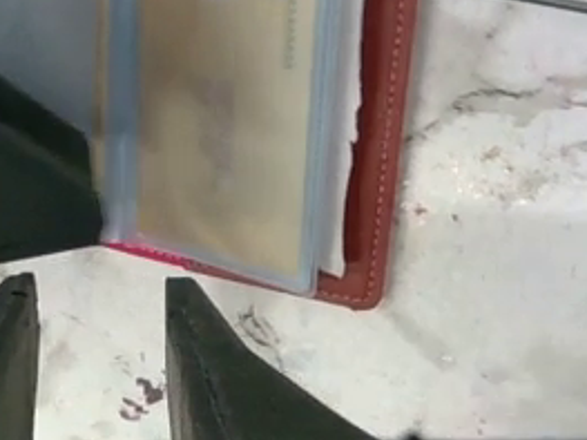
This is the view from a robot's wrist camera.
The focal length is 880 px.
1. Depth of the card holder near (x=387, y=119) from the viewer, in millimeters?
227 mm
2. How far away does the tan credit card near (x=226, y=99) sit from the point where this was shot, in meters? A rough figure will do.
0.23 m
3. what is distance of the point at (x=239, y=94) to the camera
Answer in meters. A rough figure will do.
0.23 m
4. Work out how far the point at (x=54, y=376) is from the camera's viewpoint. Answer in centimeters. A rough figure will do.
30 cm
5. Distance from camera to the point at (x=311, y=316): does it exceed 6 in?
Yes
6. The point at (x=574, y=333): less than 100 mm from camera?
No
